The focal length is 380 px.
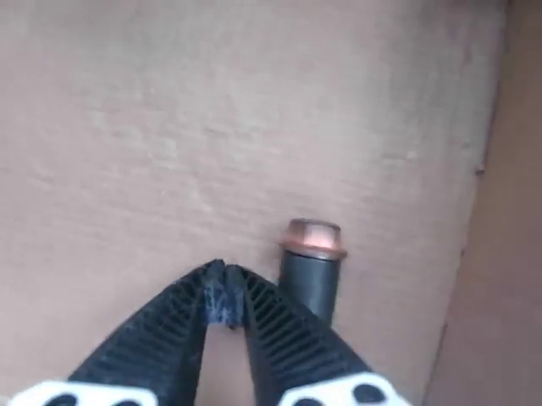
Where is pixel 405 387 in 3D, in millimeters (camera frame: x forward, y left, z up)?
(140, -47, -68)

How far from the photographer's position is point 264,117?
5.79 inches

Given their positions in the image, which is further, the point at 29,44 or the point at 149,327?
the point at 29,44

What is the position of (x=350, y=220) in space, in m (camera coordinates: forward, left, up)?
(0.144, -0.027, -0.007)

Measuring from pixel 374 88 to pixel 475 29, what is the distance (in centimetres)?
4.2

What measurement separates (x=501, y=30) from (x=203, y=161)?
4.75 inches

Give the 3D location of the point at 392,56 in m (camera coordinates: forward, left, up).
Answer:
(0.143, -0.043, 0.055)

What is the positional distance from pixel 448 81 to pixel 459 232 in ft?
0.183

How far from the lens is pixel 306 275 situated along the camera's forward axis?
0.424 ft

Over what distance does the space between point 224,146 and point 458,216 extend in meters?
0.091

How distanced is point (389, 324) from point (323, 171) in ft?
0.203

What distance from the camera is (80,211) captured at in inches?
6.00

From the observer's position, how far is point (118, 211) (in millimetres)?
151

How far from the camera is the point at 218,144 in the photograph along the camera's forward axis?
0.148 m

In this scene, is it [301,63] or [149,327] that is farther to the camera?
[301,63]

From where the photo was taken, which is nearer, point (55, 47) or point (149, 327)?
point (149, 327)

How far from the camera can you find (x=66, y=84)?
153 mm

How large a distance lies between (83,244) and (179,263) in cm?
4.0

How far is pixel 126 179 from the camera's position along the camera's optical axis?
0.151 metres

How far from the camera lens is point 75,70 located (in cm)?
15.3

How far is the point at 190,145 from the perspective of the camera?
149 mm
